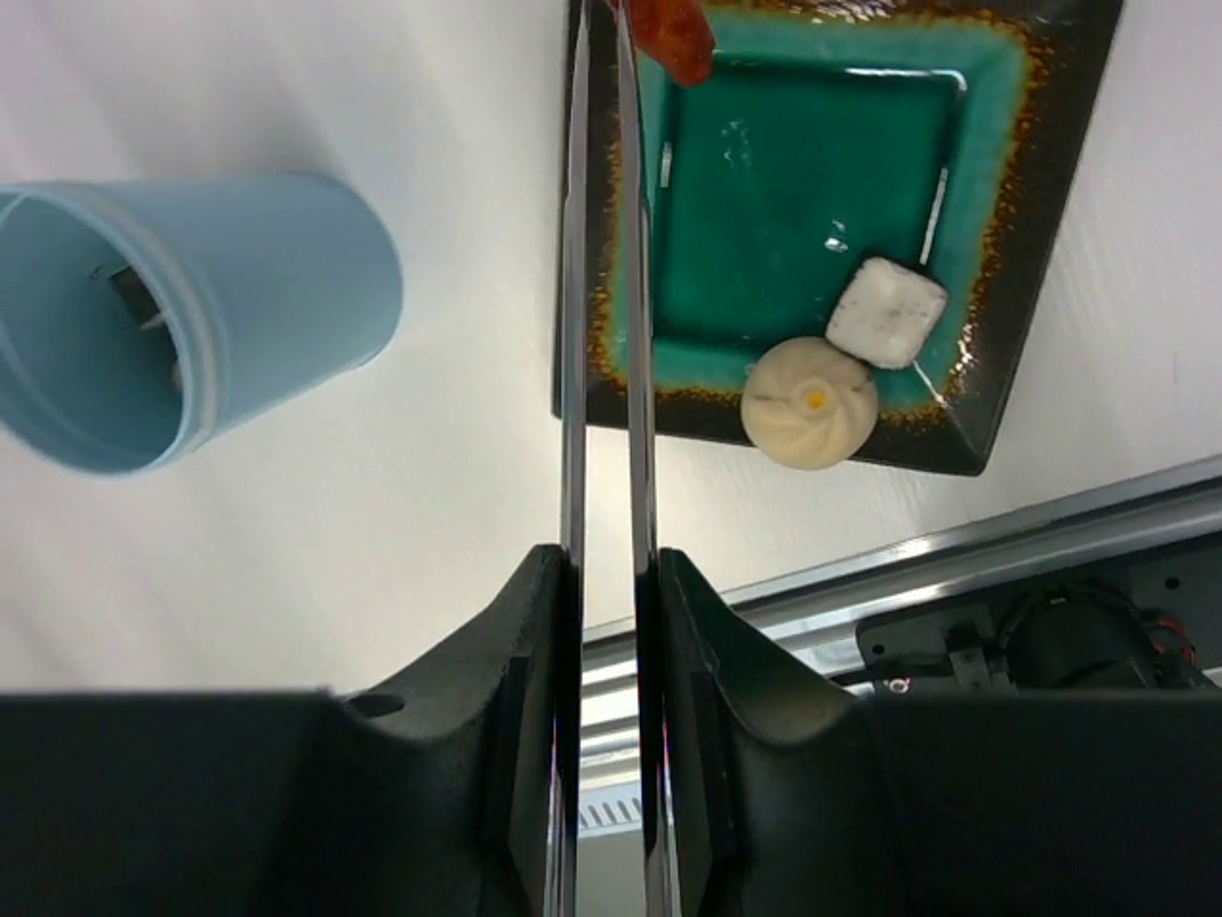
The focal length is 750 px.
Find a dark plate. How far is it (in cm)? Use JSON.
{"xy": [909, 132], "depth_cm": 30.6}
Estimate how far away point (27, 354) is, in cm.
29.3
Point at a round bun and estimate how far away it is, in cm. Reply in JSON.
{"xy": [808, 396], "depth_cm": 31.7}
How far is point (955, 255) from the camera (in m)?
0.316
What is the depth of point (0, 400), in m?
0.283
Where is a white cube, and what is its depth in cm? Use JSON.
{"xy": [888, 310], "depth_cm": 31.1}
